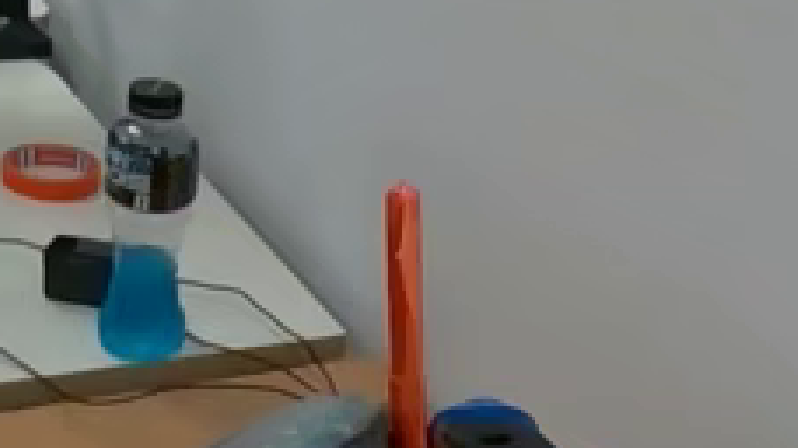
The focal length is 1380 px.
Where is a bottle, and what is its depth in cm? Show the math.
Pixel: (152, 166)
Edges: (144, 359), (155, 83)
Size in the image = √((155 - 144)² + (359 - 83)²) = 276 px
Real size ≈ 21.8 cm
Depth = focal length · real size / size in the image = 1380 · 21.8 / 276 = 109.0 cm
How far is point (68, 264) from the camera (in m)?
1.11
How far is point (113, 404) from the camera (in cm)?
104.4
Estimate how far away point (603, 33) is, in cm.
88.9
